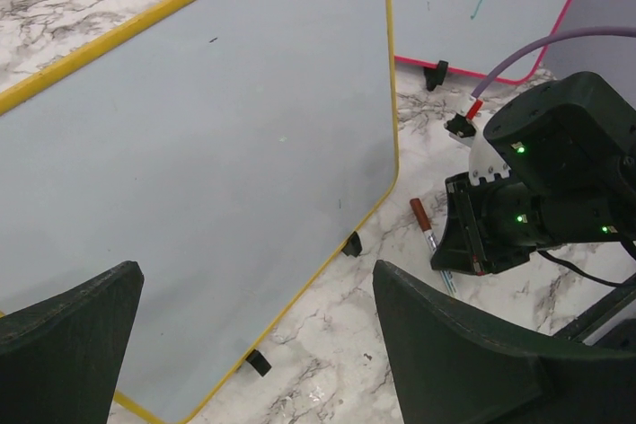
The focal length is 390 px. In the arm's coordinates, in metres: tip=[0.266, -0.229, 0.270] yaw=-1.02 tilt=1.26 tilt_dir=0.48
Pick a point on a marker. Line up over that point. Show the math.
Marker: at (415, 202)
Where the gripper would land: (219, 323)
Gap right in the picture ≈ 0.235 m
Gap up in the picture ≈ 0.156 m
Picture right, in the arm's axes = (cos(yaw), sin(yaw)) = (cos(-1.02), sin(-1.02)) = (0.523, -0.852)
Picture up, in the arm's axes = (-sin(yaw), cos(yaw)) = (0.852, 0.523)
Move = gap right * picture right + gap up * picture up = 0.235 * (0.523, -0.852) + 0.156 * (0.852, 0.523) = (0.256, -0.119) m
Goal = tip + move = (0.266, -0.229) + (0.256, -0.119) = (0.522, -0.348) m
Length of the move = sqrt(0.256^2 + (-0.119)^2) = 0.282 m
Lined up to begin with (within 0.02 m)? 0.282 >= 0.02, so no
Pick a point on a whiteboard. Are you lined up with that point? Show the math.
Whiteboard: at (196, 162)
Where the gripper would land: (219, 323)
Gap right in the picture ≈ -0.026 m
Gap up in the picture ≈ 0.080 m
Picture right, in the arm's axes = (cos(yaw), sin(yaw)) = (cos(-1.02), sin(-1.02)) = (0.523, -0.852)
Picture up, in the arm's axes = (-sin(yaw), cos(yaw)) = (0.852, 0.523)
Move = gap right * picture right + gap up * picture up = -0.026 * (0.523, -0.852) + 0.080 * (0.852, 0.523) = (0.055, 0.064) m
Goal = tip + move = (0.266, -0.229) + (0.055, 0.064) = (0.321, -0.165) m
Length of the move = sqrt(0.055^2 + 0.064^2) = 0.084 m
Lined up (within 0.02 m)? 0.084 >= 0.02, so no
